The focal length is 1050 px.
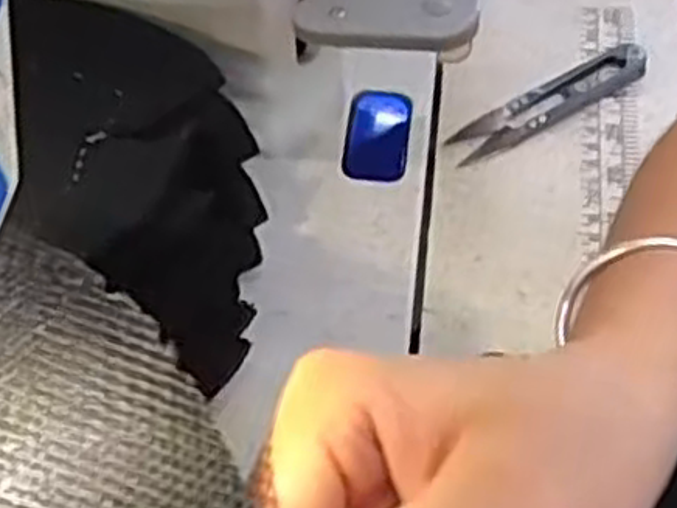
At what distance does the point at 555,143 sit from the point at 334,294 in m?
0.121

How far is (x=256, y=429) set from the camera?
0.398 meters

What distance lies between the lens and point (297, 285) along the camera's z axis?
1.427 feet

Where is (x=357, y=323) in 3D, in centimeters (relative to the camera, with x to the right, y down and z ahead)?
(0.8, 2.8, 42.5)

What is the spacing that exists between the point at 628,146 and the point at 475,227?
8.0 centimetres

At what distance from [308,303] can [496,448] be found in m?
0.243

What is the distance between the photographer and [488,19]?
20.08 inches

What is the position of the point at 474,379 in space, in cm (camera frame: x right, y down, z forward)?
(2.7, 2.5, 20.7)

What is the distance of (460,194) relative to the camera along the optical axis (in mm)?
455

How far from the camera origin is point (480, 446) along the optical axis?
0.192 m

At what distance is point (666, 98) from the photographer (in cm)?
46.6

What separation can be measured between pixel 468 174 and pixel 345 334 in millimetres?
93

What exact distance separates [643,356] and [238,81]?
0.239 m

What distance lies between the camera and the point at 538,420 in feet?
0.645

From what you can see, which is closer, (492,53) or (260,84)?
(260,84)

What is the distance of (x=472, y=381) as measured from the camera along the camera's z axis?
0.679 feet

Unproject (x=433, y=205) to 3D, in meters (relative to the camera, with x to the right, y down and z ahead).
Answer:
(0.042, -0.021, 0.454)

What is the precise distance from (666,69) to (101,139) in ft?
0.867

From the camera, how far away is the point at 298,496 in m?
0.193

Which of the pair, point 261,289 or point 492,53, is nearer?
point 261,289
